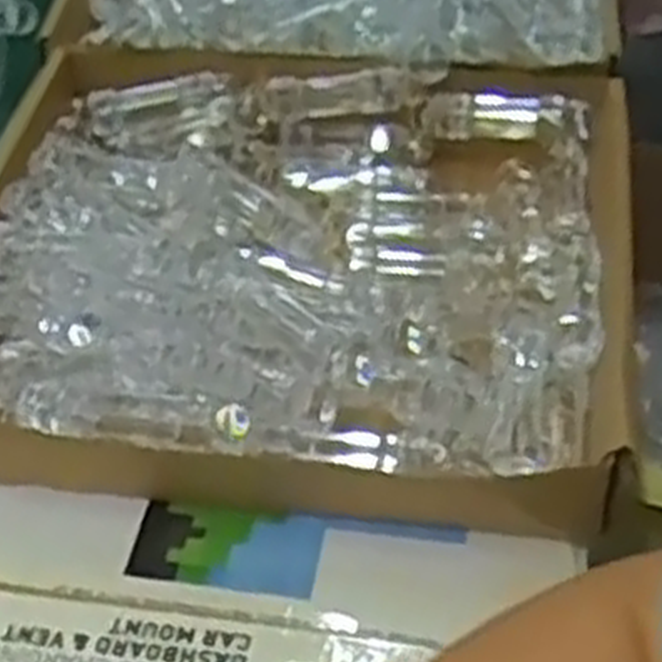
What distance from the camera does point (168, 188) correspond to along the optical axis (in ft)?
2.001

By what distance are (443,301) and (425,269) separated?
39 mm

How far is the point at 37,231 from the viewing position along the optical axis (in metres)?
0.559

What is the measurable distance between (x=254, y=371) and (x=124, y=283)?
6.8cm

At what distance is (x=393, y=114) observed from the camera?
0.669 meters

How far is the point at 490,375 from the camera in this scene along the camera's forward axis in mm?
553

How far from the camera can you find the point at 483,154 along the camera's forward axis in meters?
0.676

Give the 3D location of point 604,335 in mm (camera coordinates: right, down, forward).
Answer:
(114, 2, 526)

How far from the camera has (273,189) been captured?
64.6 centimetres

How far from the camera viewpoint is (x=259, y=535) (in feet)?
1.692

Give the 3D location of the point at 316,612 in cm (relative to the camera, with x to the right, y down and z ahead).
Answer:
(-0.6, 11.0, 48.8)

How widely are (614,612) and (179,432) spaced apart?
7.07 inches

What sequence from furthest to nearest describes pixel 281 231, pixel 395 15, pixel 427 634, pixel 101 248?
pixel 395 15 > pixel 281 231 > pixel 101 248 > pixel 427 634

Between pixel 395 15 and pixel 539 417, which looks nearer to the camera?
pixel 539 417

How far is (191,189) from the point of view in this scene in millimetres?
611

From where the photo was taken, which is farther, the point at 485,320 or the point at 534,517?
the point at 485,320

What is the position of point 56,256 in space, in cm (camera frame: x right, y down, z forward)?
(-11.9, -3.2, 54.1)

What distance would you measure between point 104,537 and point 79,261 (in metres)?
0.118

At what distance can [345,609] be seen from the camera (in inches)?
19.30

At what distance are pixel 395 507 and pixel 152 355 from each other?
0.114 m

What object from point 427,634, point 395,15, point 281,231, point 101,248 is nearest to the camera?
point 427,634

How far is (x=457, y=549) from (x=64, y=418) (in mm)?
166
